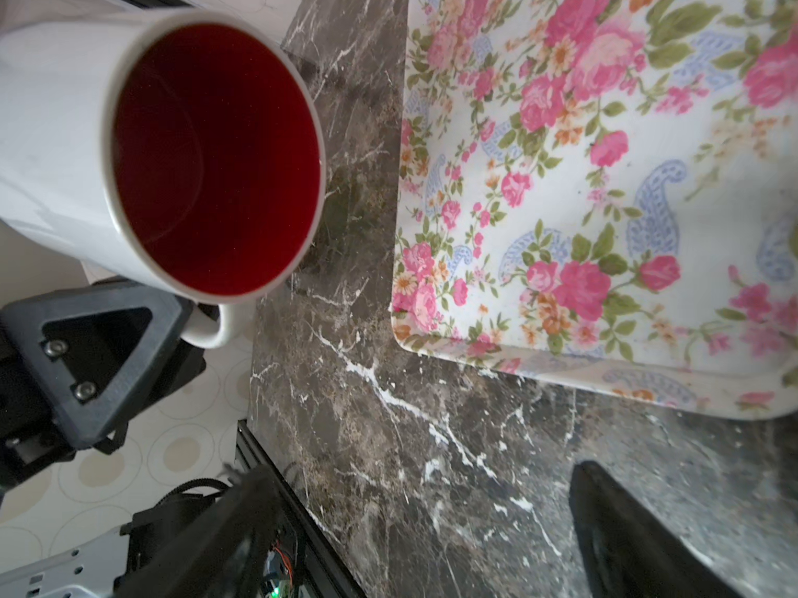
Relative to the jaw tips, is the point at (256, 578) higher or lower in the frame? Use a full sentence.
The point at (256, 578) is lower in the frame.
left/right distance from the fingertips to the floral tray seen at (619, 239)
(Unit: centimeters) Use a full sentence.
Compared with the fingertips, the floral tray seen at (619, 239) sits off to the side by 8.2cm right.
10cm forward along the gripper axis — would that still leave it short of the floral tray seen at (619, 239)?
no
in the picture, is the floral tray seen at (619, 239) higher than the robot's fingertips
Yes.
